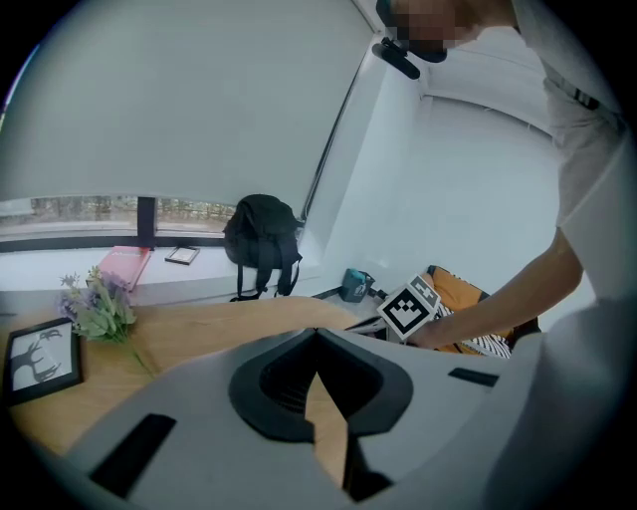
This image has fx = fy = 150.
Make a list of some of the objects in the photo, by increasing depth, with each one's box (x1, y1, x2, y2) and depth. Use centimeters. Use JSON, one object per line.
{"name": "white fiducial marker cube", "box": [377, 285, 434, 341], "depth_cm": 18.8}
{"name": "small photo frame", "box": [164, 247, 200, 265], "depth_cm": 51.9}
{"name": "black backpack", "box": [224, 194, 303, 302], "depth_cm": 64.5}
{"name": "teal box", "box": [339, 268, 375, 303], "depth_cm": 134.3}

